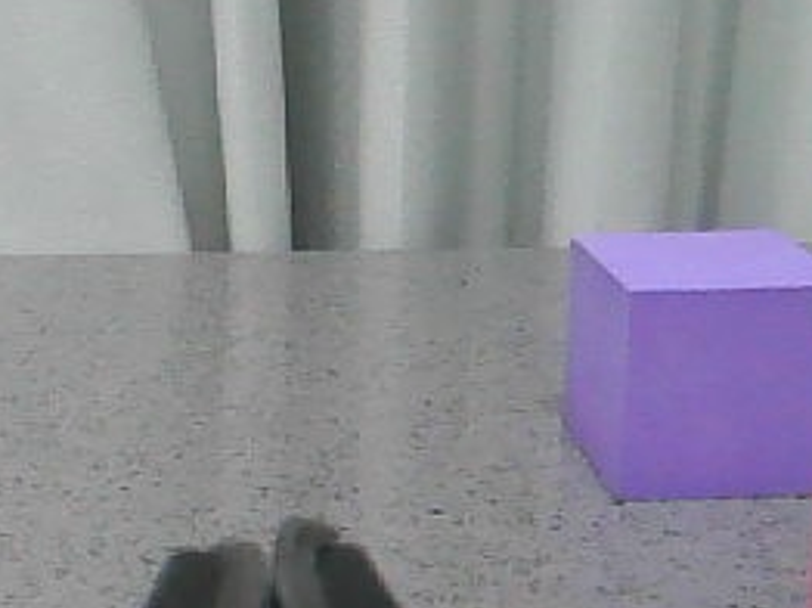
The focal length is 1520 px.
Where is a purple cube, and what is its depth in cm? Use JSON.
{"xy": [711, 339], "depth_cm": 39.9}
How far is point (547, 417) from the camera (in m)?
0.472
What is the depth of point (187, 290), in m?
0.617
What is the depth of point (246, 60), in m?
0.647
